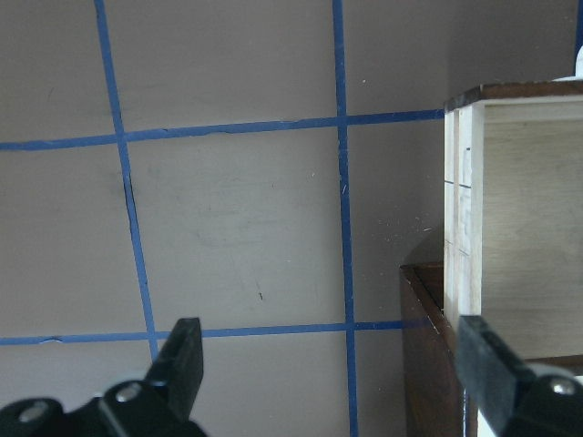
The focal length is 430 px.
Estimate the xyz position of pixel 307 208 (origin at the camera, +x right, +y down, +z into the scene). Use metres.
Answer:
(0.009, -0.009, 0.469)

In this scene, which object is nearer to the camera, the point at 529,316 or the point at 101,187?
the point at 529,316

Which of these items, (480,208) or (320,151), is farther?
(320,151)

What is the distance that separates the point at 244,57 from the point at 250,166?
111 millimetres

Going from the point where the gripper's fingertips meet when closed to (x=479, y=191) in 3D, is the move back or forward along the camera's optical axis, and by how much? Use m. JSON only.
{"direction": "forward", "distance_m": 0.130}

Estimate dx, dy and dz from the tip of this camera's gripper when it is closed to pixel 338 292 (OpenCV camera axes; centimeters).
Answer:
(3.4, 4.8, 33.1)

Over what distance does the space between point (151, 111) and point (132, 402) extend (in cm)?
40.7

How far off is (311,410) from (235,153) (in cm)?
32.6

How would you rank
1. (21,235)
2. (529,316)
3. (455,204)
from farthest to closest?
1. (21,235)
2. (529,316)
3. (455,204)

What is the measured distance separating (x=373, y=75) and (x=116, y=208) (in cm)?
31.5

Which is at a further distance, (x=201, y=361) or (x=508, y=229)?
(x=508, y=229)

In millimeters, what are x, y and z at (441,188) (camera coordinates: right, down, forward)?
(153, -32, 459)

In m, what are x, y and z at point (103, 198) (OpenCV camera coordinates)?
(-0.218, -0.022, 0.475)

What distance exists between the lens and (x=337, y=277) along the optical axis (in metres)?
0.486

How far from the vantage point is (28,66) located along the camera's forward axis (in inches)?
17.53

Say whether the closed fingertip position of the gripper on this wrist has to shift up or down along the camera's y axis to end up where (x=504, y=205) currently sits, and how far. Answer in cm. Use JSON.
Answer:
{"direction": "up", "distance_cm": 4.8}

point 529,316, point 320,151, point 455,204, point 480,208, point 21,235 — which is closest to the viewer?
point 480,208

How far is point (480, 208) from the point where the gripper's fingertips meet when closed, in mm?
179

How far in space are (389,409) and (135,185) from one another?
1.317 feet

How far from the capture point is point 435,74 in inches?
17.04

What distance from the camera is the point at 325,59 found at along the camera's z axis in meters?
0.433

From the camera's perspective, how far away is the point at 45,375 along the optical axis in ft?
1.742

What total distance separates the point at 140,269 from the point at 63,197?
0.386ft

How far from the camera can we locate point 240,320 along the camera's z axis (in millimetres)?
503

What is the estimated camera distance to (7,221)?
0.486m

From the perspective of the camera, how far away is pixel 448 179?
1.111 feet

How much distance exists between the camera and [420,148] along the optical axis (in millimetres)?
450
